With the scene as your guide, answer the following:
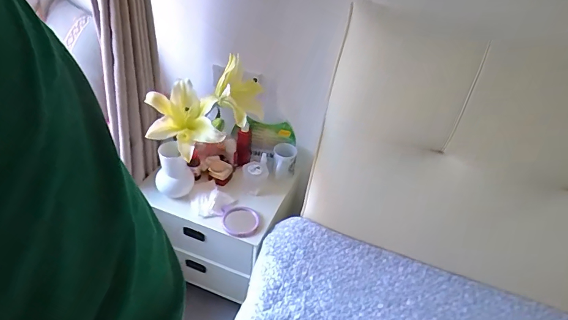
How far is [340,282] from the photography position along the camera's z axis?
38.98 inches

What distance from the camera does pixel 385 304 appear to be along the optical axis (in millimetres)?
957

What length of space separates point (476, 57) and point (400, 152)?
0.354 metres

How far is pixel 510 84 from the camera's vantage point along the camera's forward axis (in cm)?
72.3

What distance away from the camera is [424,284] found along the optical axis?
99.3cm

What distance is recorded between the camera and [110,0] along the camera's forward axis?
91.5 cm

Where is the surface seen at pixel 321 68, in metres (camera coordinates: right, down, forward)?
(0.101, -0.247, 1.054)

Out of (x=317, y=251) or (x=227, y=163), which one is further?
(x=227, y=163)

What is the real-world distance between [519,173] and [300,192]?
2.128 ft

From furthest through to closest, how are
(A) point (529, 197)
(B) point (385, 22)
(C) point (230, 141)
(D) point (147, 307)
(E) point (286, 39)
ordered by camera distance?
(C) point (230, 141), (E) point (286, 39), (A) point (529, 197), (B) point (385, 22), (D) point (147, 307)

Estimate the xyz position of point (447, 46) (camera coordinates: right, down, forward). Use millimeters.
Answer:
(271, -188, 645)

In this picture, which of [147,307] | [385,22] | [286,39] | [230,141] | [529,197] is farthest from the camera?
[230,141]

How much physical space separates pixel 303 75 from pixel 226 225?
0.492 meters

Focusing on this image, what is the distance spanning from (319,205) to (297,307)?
384mm

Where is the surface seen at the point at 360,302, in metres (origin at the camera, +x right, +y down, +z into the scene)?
(0.190, 0.352, 0.959)

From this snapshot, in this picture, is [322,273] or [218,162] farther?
[218,162]

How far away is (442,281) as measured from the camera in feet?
3.265

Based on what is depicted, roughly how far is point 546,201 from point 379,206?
0.397 m

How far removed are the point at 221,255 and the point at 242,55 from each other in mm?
623

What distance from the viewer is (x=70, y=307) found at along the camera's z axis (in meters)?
0.211

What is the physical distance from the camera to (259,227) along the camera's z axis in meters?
1.161

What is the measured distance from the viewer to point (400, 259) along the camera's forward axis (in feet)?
3.411

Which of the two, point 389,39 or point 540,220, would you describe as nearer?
point 389,39
